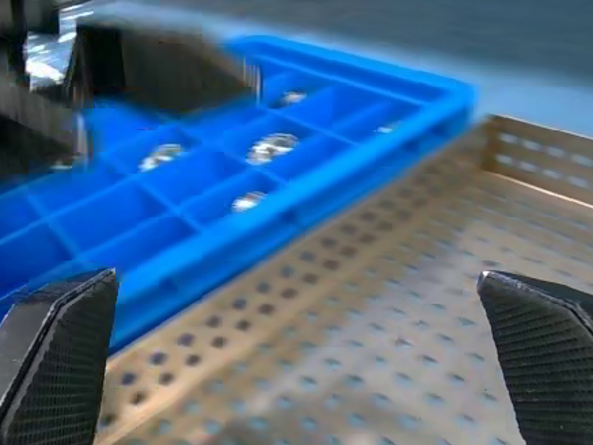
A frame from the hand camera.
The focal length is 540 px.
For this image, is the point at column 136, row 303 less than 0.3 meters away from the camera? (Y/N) Y
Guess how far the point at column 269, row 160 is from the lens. about 0.315 meters
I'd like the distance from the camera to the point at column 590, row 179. about 0.299 meters
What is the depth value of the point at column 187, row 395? about 0.221 meters
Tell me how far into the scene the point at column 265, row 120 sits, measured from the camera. about 0.342 meters
